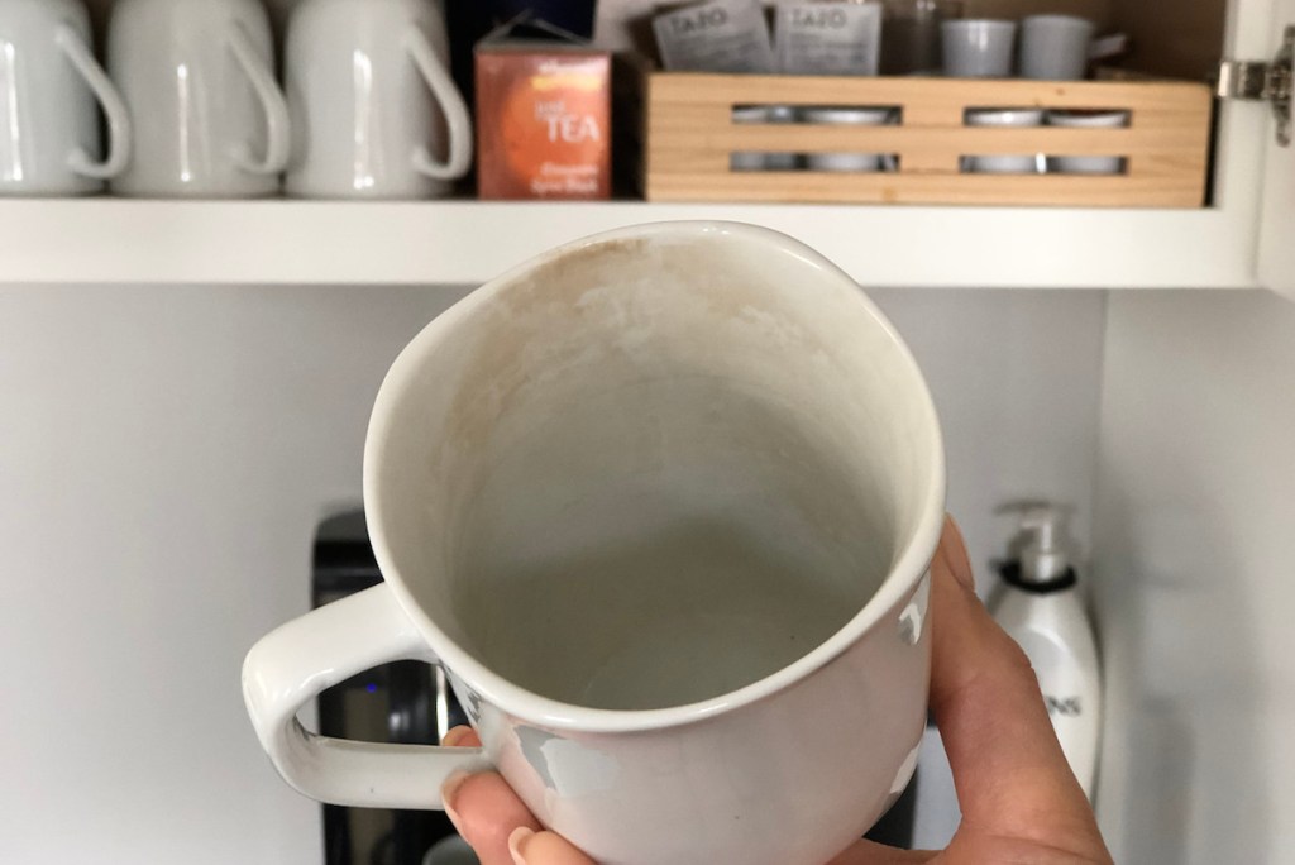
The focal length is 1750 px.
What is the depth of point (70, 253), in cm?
87.1
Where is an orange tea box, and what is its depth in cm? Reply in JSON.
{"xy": [543, 120], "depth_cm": 89.4}
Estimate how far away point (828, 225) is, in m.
0.887
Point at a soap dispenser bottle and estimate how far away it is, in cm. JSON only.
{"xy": [1056, 640], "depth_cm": 115.2}
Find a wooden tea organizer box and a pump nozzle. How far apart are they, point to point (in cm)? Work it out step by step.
Wooden tea organizer box: at (923, 139), depth ~ 89.3 cm
Pump nozzle: at (1041, 546), depth ~ 115.9 cm
Difference in the image plane ~ 25.6 cm
Depth difference = 115.9 - 89.3 = 26.6 cm
Distance = sqrt(difference in the image plane**2 + depth difference**2) = sqrt(25.6**2 + 26.6**2) = 36.9 cm
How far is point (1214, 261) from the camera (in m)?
0.893
